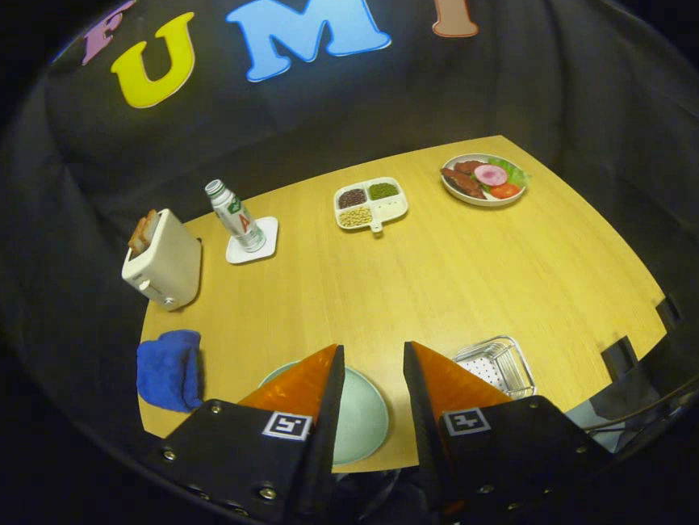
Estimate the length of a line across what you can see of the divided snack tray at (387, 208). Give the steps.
True size: about 17.0 cm
Opposite edges: (335, 215), (406, 198)
Size in the image = sqrt((406 - 335)^2 + (215 - 198)^2) = 73 px
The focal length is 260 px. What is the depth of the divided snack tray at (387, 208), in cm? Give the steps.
Distance from the camera = focal length * true size / size in the image = 260 * 17.0 / 73 = 60.5 cm
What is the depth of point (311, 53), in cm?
44.1
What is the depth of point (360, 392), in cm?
30.6
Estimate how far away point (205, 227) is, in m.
0.704
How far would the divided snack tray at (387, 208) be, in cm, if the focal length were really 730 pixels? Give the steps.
Distance from the camera = focal length * true size / size in the image = 730 * 17.0 / 73 = 170.0 cm
